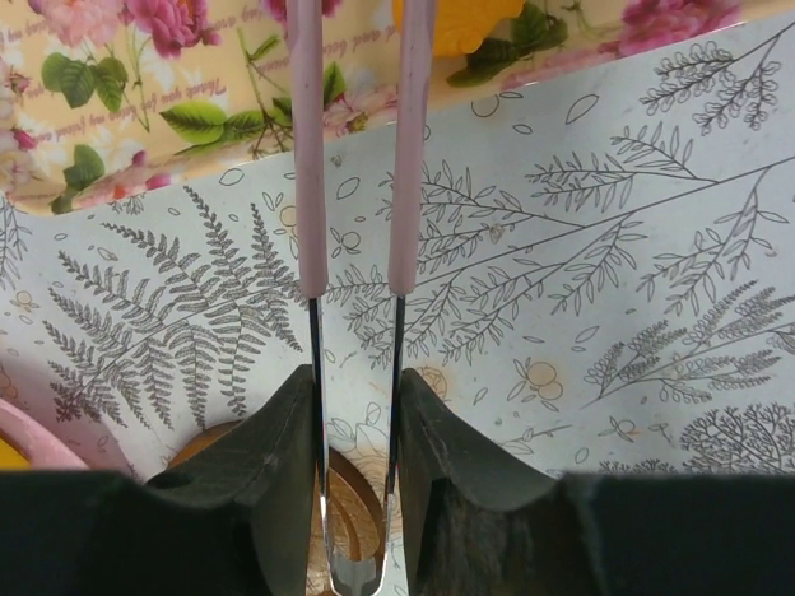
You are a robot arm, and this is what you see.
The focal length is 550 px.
sideways offset the floral tray near column 120, row 94 vs gripper
8.8 cm left
What is the remaining forward travel for the fingers to reach the floral tray near column 120, row 94?
10.8 cm
